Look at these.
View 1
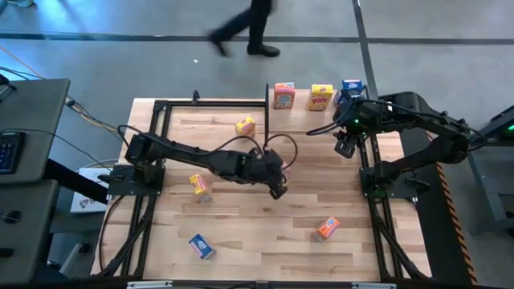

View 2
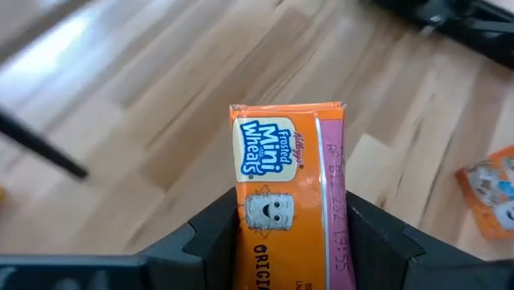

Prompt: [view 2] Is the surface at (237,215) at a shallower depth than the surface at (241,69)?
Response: Yep.

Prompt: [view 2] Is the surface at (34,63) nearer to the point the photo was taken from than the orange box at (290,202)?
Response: Nope.

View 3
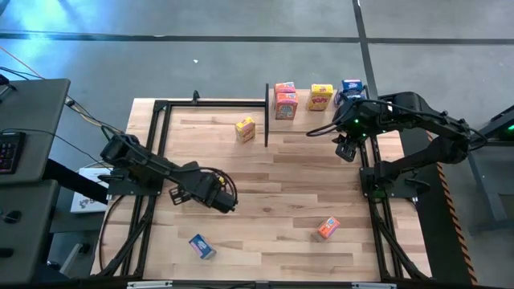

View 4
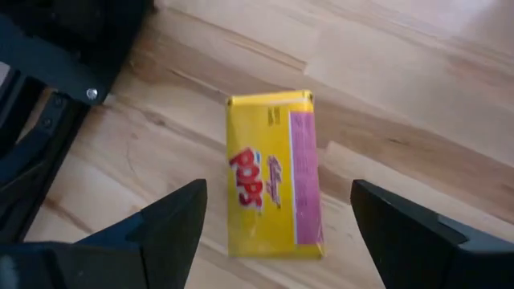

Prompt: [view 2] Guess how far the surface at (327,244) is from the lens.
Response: About 81 mm.

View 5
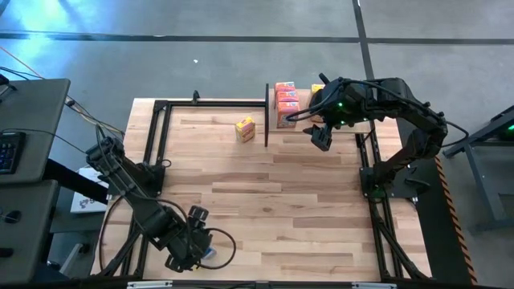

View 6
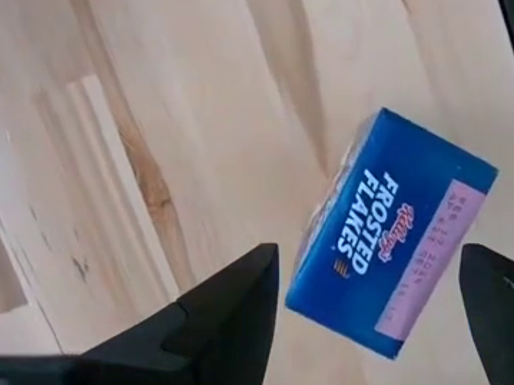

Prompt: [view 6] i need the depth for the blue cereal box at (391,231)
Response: About 142 mm.

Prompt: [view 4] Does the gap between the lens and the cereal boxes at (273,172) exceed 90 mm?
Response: Yep.

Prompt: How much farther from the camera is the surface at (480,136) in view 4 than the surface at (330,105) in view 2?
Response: 125 mm.

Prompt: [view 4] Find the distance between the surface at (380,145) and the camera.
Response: About 226 mm.

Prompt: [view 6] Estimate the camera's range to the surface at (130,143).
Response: About 283 mm.

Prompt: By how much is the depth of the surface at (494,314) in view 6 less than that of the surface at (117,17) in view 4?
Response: 149 mm.

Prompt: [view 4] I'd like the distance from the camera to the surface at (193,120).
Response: About 243 mm.

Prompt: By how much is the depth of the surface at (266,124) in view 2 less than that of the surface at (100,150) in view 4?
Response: 158 mm.

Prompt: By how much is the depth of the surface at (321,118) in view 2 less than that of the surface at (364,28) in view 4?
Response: 142 mm.

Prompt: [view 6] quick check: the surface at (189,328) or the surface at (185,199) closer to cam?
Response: The surface at (189,328).

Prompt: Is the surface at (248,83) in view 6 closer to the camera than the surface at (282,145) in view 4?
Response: Nope.

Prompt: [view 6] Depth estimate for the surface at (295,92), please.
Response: About 265 mm.

